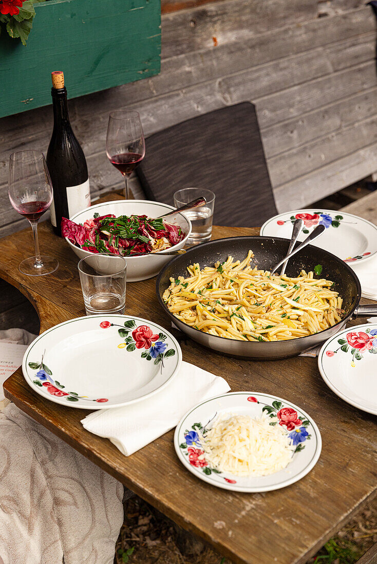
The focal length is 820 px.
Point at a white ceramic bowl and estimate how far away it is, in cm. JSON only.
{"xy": [135, 208], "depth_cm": 152.0}
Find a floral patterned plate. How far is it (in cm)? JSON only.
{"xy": [101, 361], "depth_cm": 117.3}
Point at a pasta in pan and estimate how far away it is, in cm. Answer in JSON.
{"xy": [252, 303], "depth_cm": 124.8}
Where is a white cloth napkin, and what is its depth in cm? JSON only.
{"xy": [155, 410], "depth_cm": 110.0}
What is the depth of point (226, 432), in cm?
103.6
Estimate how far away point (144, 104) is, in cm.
194.1
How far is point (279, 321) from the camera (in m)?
1.205
